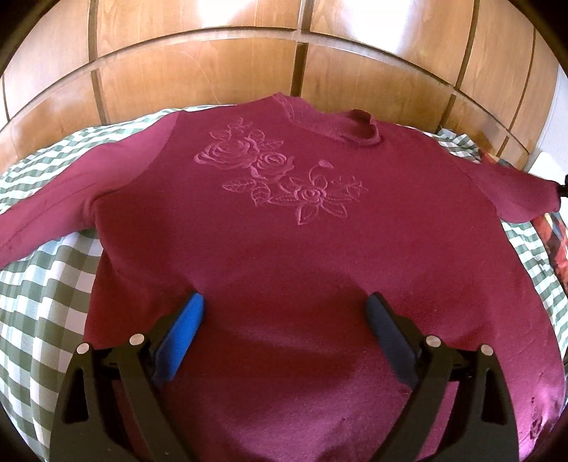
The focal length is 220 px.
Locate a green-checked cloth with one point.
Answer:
(46, 280)

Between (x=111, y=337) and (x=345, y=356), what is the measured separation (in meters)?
0.128

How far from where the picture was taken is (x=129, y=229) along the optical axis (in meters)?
0.117

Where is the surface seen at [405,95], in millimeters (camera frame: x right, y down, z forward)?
(265, -306, 339)

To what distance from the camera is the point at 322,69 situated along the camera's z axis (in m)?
0.302

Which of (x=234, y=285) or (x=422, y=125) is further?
(x=422, y=125)

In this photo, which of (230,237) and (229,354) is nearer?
(229,354)

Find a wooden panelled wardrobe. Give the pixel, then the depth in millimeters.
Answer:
(284, 60), 284 millimeters

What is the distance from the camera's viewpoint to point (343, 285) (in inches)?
4.57

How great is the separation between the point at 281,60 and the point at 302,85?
0.062 metres

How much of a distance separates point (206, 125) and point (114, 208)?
0.403ft

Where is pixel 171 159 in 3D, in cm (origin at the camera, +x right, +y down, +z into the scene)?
(-9.5, -6.7, 16.1)

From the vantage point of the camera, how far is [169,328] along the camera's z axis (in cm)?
7.4

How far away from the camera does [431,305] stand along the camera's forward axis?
0.382 feet

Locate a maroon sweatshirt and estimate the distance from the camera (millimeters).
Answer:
(284, 234), 130 millimeters

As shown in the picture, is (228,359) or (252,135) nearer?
(228,359)

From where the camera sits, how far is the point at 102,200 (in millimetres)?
125

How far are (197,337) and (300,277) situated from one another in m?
0.063

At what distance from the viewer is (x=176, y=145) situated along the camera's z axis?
172mm

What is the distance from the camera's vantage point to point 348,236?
13.4 cm
